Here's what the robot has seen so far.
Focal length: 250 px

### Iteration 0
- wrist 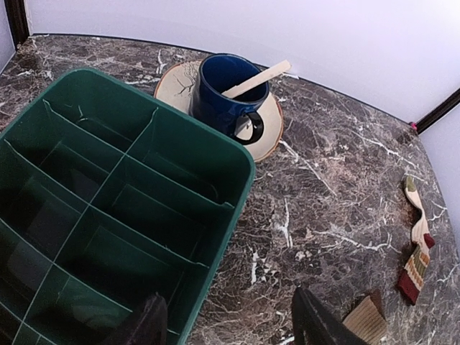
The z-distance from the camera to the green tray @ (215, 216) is 250 mm.
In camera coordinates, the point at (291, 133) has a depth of 411 mm.

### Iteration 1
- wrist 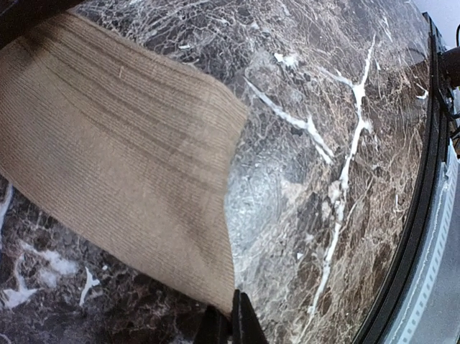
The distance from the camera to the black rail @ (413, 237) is 182 mm.
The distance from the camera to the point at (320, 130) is 140 mm.
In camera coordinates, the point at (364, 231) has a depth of 150 mm.

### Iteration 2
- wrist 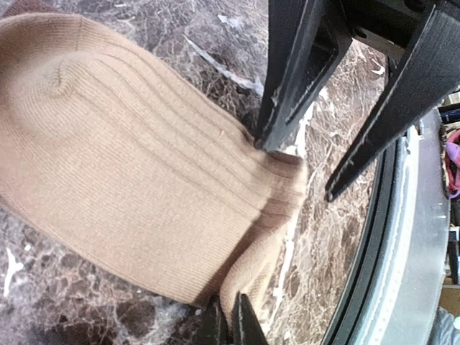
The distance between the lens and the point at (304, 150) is 142 mm.

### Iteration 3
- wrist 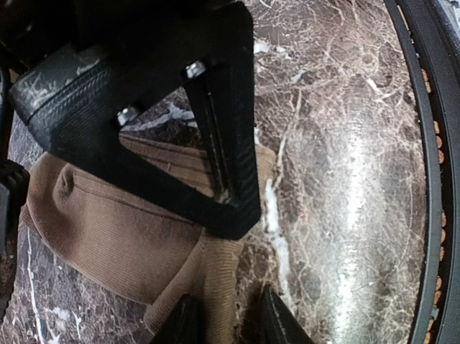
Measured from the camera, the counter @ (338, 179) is 105 mm away.
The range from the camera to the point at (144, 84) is 52 mm.
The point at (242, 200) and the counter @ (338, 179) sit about 49 mm from each other.
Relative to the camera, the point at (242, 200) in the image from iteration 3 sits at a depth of 89 mm.
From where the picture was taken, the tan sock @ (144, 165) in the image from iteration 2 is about 84 mm away.
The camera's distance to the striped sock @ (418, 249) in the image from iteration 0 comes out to 364 mm.
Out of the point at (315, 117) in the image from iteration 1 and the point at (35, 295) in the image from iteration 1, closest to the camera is the point at (35, 295) in the image from iteration 1.
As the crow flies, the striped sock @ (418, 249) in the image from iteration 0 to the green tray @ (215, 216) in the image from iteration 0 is 421 mm.
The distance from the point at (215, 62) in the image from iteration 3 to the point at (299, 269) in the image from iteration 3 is 88 mm.
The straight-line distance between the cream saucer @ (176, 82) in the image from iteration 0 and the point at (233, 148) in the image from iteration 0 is 176 mm.
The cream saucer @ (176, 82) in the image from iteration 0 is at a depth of 357 mm.
